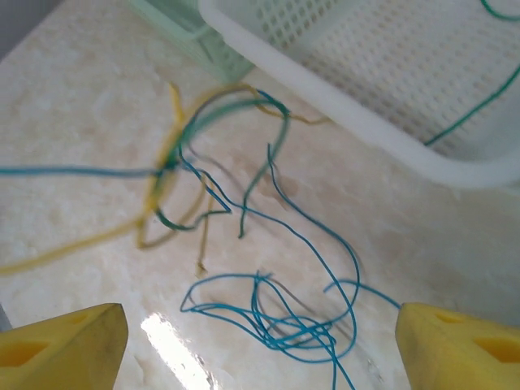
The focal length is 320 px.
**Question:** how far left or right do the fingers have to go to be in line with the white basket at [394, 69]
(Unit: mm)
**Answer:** right: 124 millimetres

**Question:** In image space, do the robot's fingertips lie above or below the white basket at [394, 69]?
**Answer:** below

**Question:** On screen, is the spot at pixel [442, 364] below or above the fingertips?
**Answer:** below

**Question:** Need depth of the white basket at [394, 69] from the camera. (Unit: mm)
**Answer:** 293 millimetres

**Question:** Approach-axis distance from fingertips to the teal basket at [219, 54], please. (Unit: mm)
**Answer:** 265 millimetres

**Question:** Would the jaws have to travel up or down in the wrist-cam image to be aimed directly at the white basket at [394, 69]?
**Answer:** up

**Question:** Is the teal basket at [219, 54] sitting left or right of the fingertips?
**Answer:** left

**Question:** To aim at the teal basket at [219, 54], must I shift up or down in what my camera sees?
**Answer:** up

